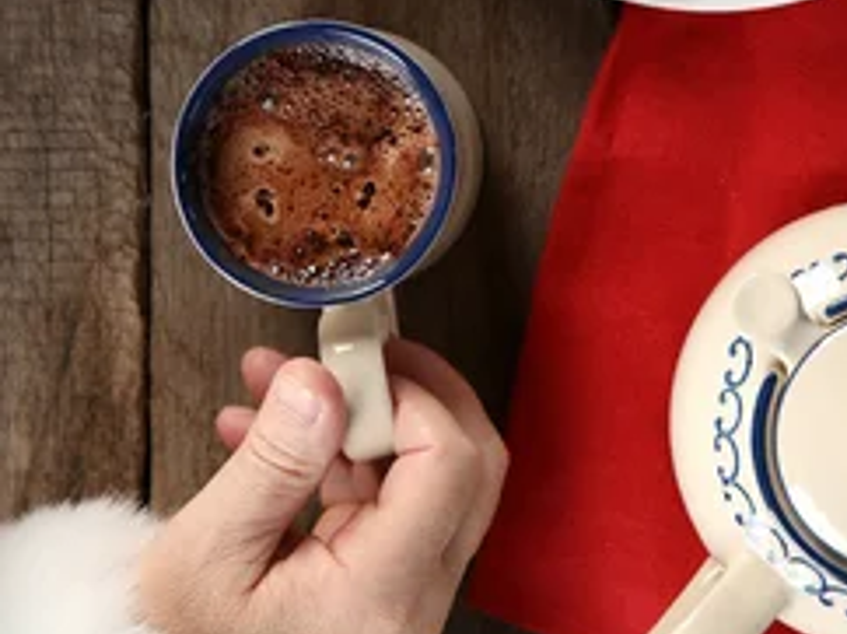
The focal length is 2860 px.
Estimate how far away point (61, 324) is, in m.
0.914
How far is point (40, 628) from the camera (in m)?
0.838
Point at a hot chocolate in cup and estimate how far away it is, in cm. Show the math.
Position in the image: (330, 187)
Endpoints: (299, 22), (379, 457)
Size in the image = sqrt((379 - 299)^2 + (457 - 22)^2) = 442 px
Real size: about 13.3 cm
Depth = focal length * real size / size in the image = 2860 * 13.3 / 442 = 86.1 cm
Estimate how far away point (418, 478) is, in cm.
83.9
